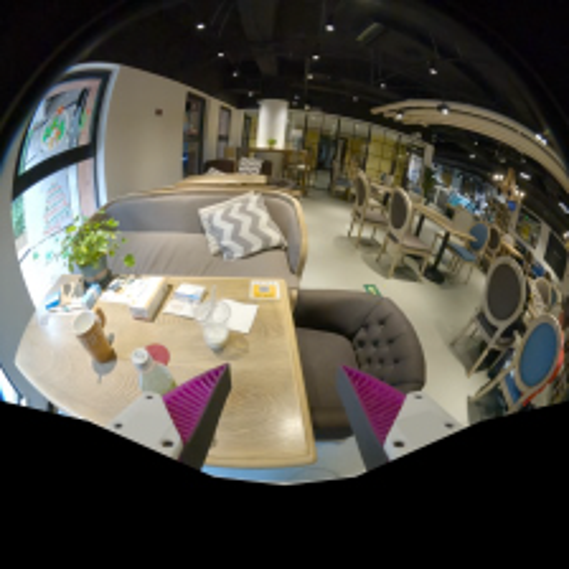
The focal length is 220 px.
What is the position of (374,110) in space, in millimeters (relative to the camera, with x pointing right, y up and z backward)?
(2239, 4359, -3920)

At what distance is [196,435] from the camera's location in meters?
0.073

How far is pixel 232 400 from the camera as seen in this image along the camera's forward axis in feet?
1.408

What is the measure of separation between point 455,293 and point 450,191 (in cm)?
481.0

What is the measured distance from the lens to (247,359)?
1.733 ft

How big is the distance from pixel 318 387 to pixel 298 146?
6203mm

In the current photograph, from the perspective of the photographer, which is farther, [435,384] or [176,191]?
[176,191]

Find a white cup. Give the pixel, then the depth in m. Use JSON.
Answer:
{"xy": [217, 323], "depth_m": 0.482}

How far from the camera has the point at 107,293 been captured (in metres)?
0.634

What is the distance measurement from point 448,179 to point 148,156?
25.433ft

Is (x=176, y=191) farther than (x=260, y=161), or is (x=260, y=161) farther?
(x=260, y=161)

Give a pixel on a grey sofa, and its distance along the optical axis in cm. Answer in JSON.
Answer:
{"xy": [191, 242], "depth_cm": 142.8}

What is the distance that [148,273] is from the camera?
1150 mm

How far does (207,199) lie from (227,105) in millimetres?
4917

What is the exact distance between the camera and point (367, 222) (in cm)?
274.7

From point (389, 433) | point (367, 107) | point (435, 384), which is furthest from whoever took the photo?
point (367, 107)

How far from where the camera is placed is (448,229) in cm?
194.7

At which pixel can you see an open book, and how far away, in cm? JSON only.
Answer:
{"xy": [140, 298], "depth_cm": 57.3}

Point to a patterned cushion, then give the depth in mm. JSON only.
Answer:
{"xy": [240, 227], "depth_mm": 1330}

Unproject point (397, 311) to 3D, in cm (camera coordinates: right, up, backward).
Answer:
(44.4, -11.1, -80.0)

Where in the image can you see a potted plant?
(95, 247)

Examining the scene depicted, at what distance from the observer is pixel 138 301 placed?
56.3 centimetres

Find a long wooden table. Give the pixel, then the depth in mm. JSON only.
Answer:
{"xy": [267, 382], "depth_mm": 481}
